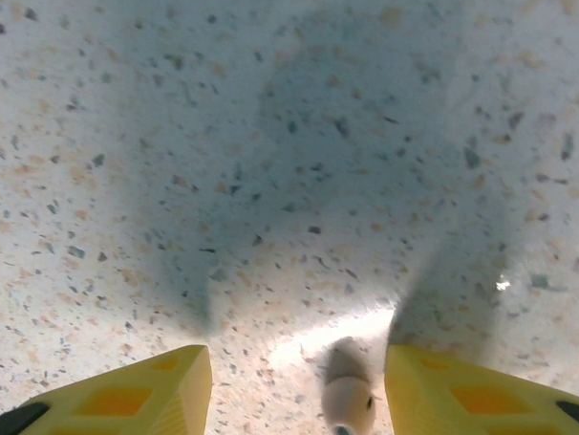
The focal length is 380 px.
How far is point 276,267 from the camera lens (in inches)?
3.50

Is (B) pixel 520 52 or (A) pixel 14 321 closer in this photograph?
(B) pixel 520 52

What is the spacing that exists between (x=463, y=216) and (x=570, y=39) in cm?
3.4

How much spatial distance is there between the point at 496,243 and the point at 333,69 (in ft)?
0.158

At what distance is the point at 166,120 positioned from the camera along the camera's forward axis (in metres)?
0.080

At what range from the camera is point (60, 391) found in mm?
67

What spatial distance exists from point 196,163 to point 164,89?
1.6cm

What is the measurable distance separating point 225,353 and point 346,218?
0.052m

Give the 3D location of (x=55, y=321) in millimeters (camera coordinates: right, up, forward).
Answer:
(-70, -31, 111)

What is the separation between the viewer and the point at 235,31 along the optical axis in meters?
0.071

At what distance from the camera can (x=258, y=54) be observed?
7.2 cm

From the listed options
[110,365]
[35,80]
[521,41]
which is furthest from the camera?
[110,365]

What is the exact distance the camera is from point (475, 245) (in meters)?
0.077

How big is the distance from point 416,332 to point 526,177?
0.042 metres

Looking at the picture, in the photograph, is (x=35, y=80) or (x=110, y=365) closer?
(x=35, y=80)

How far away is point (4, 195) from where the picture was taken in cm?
9.7

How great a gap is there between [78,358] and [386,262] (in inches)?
3.93

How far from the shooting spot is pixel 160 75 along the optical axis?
77mm

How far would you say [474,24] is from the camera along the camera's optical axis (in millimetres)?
63

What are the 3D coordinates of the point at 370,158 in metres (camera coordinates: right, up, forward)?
(0.016, 0.012, 0.075)

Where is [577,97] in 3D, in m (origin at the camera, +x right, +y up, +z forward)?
(0.050, 0.021, 0.064)

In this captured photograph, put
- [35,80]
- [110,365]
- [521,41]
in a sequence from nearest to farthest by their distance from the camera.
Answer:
[521,41], [35,80], [110,365]
